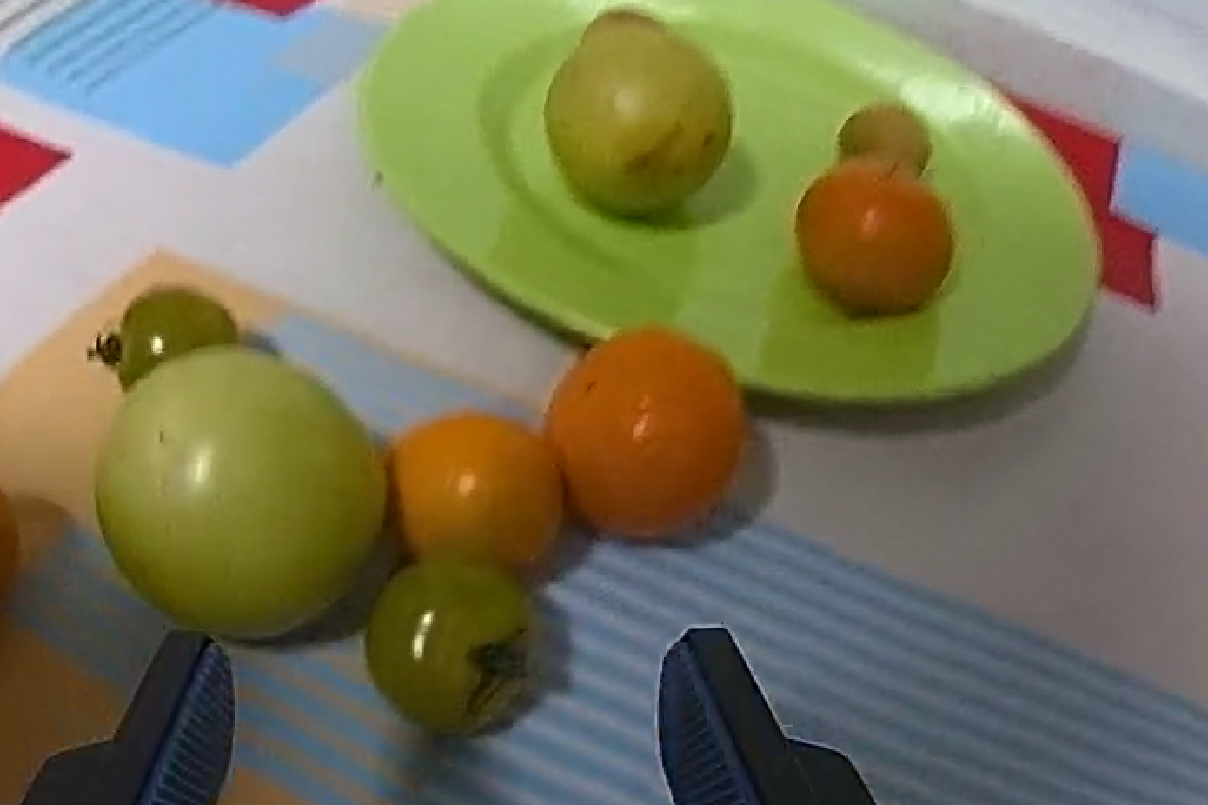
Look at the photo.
d(the green plate at (x=452, y=91), the tangerine at (x=647, y=419)) ... 15.0 centimeters
measured depth of the tangerine at (x=647, y=419) ... 19.2 centimeters
width of the tangerine at (x=647, y=419) ... 3.6 centimeters
